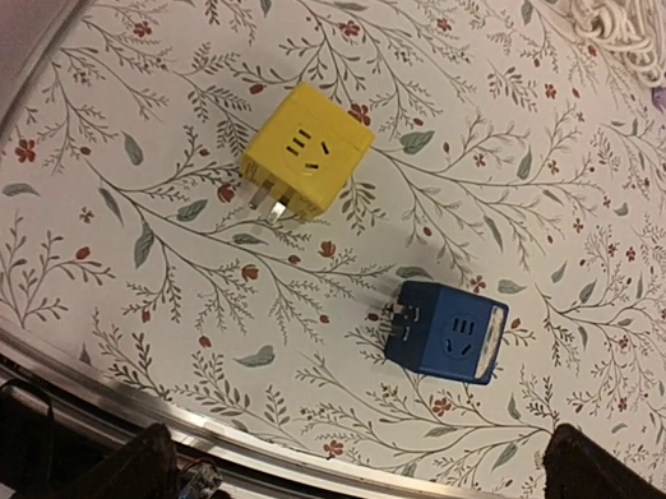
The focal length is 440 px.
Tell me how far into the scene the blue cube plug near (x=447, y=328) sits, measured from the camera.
about 10.5 in

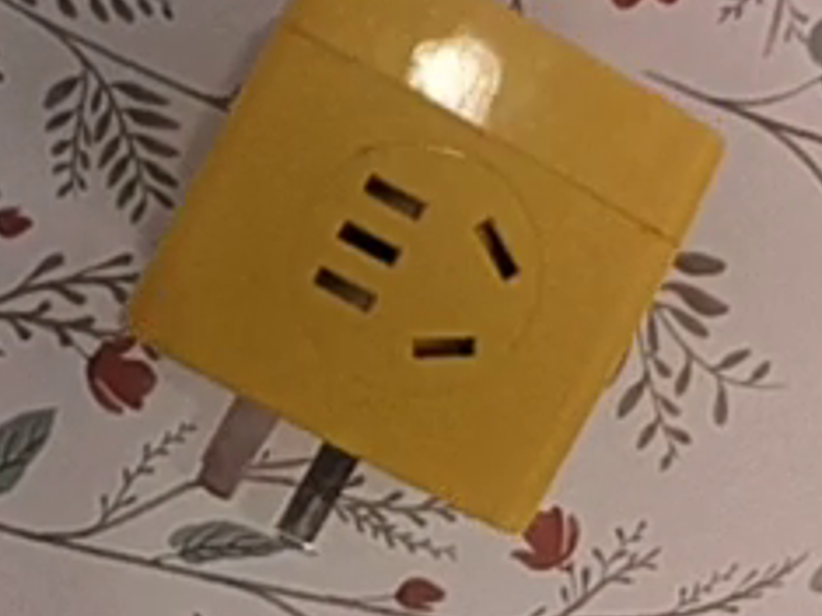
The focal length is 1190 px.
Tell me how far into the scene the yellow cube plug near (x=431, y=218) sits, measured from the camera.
about 5.7 in

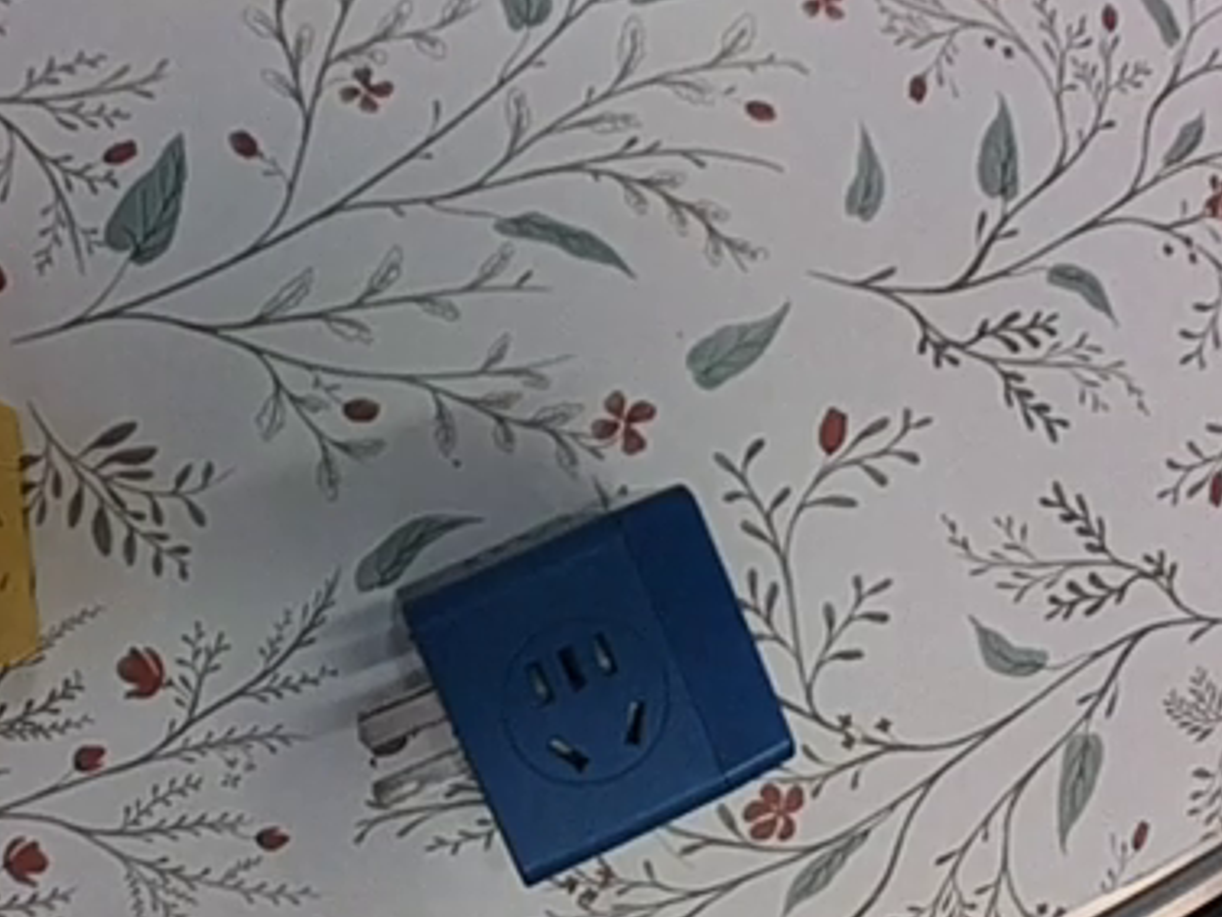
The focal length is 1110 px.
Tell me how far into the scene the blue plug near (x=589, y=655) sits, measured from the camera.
about 7.8 in

